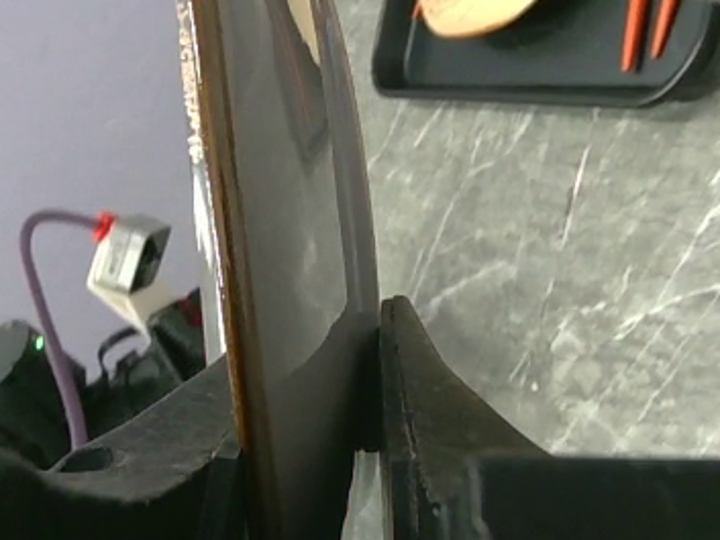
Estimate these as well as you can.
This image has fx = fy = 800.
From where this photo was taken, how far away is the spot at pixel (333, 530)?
10.6 cm

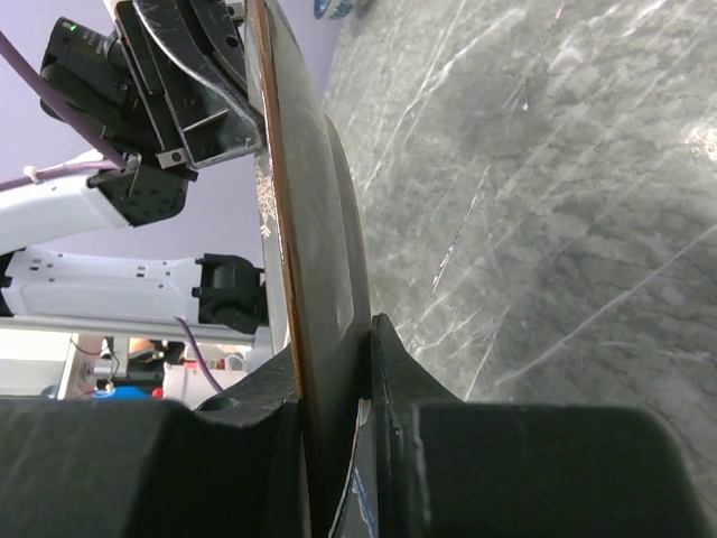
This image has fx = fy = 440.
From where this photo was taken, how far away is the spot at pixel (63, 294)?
47.6 cm

